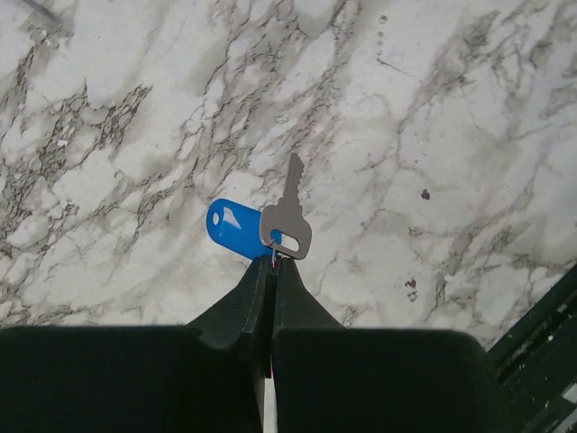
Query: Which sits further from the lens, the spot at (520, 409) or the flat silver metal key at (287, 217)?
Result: spot at (520, 409)
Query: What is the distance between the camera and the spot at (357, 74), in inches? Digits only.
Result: 12.0
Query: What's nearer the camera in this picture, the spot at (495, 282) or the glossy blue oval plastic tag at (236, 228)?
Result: glossy blue oval plastic tag at (236, 228)
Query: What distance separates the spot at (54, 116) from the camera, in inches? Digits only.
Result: 12.0
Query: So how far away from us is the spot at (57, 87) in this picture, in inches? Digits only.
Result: 12.0
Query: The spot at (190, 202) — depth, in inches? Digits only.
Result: 12.1
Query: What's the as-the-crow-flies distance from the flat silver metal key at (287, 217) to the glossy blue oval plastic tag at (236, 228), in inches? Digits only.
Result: 1.1
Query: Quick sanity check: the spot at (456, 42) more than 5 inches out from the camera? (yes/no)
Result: Yes
